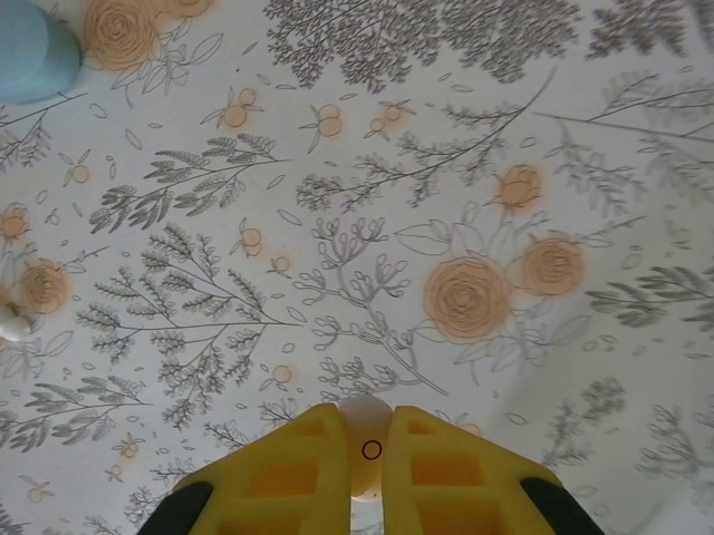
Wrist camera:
> How far off is the floral tablecloth at (469, 167) from whoever took this picture?
[A] 9.9 centimetres [B] 28.6 centimetres [C] 14.1 centimetres [D] 20.0 centimetres
[D] 20.0 centimetres
> I need the actual distance from the spot at (695, 191) to the floral tablecloth at (469, 167), not the on-screen one.
[A] 9.8 centimetres [B] 15.0 centimetres [C] 22.9 centimetres
[A] 9.8 centimetres
> Estimate how far from the lens the spot at (615, 349) is.
[A] 202.7 centimetres [B] 19.6 centimetres [C] 42.7 centimetres [D] 93.0 centimetres
[B] 19.6 centimetres
> Distance from camera: which is greater, the spot at (163, 360) or the spot at (695, 191)?
[A] the spot at (163, 360) [B] the spot at (695, 191)
[A] the spot at (163, 360)
> How far does the camera sit from the spot at (418, 105)?
[A] 7.4 centimetres [B] 20.2 centimetres [C] 4.5 centimetres [D] 12.3 centimetres
[B] 20.2 centimetres
> distance camera the spot at (319, 180)
[A] 33.9 centimetres [B] 21.0 centimetres
[B] 21.0 centimetres
> Range to the spot at (396, 350)?
[A] 32.4 centimetres [B] 20.9 centimetres
[B] 20.9 centimetres
